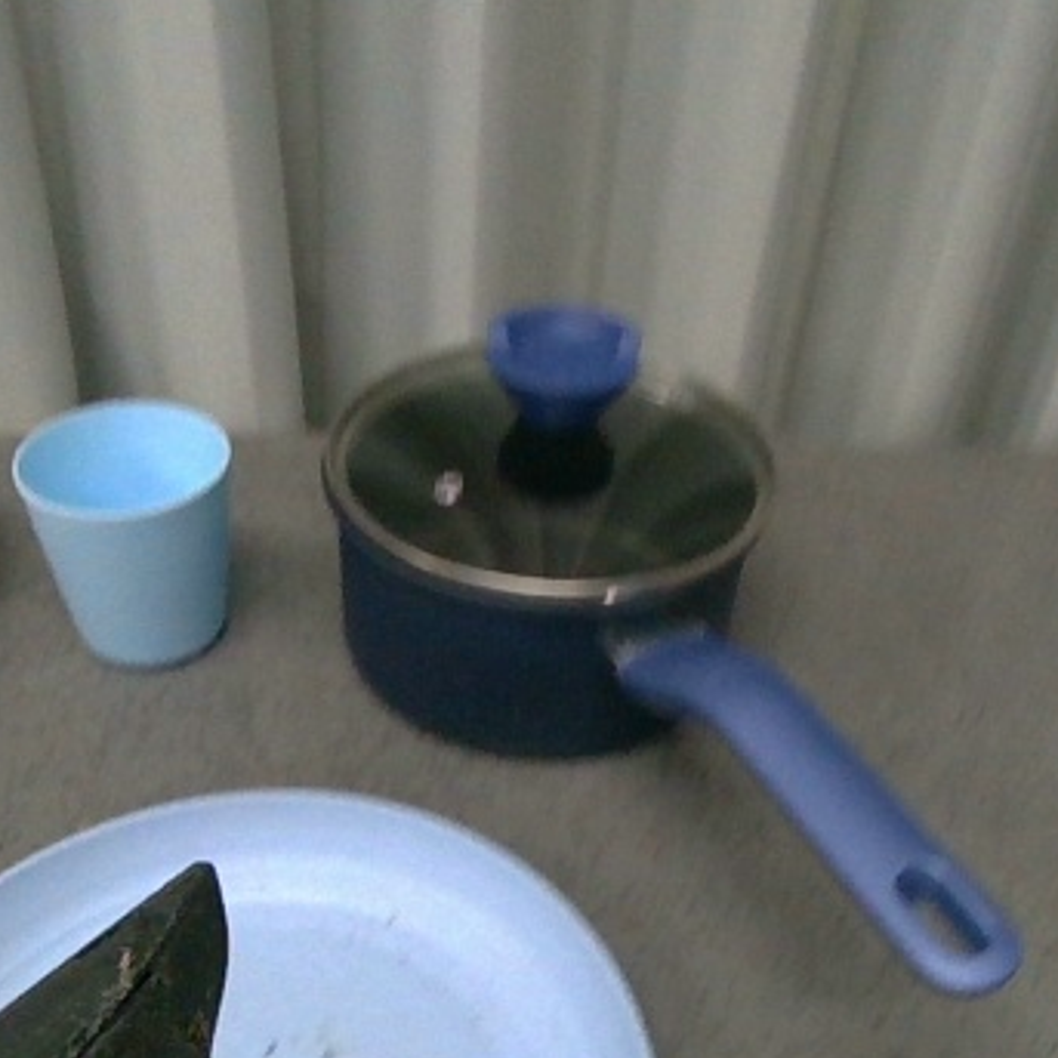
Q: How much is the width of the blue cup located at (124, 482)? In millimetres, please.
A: Roughly 66 millimetres.
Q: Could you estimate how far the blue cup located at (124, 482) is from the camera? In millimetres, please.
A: The blue cup located at (124, 482) sits about 497 millimetres away.
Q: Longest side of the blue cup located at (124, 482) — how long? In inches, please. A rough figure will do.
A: around 4 inches
